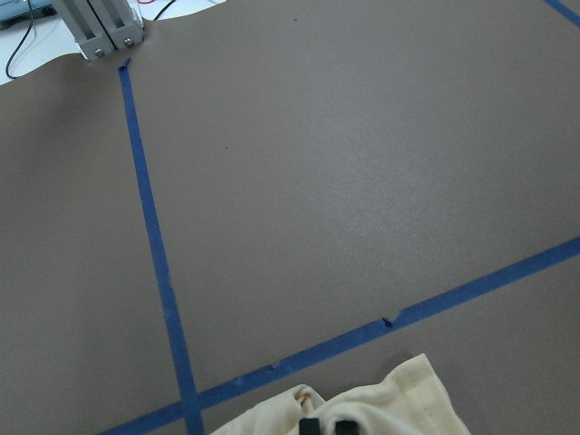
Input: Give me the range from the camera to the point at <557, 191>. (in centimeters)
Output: 28.0 centimeters
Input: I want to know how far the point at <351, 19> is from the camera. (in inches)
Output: 16.5 inches
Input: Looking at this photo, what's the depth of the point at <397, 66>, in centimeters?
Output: 37.1 centimeters
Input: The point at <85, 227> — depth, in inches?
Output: 13.1 inches
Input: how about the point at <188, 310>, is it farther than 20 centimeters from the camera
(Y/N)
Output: Y
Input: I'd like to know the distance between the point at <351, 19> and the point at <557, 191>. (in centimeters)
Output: 25.6 centimeters
